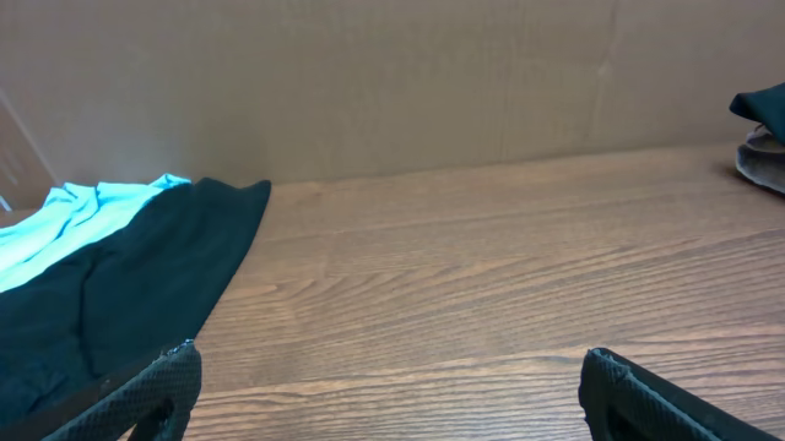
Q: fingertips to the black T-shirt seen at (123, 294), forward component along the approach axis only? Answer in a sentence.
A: Moving straight along its axis, the tool tip reaches the level of the black T-shirt seen at (123, 294) after 22.9 cm.
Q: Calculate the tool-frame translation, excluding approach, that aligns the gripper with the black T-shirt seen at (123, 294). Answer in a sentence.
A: Move the gripper 25.2 cm to the left and 15.1 cm down.
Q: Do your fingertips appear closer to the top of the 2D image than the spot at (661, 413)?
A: Yes.
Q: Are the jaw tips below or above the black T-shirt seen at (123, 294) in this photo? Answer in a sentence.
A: The jaw tips appear below the black T-shirt seen at (123, 294) in the photo.
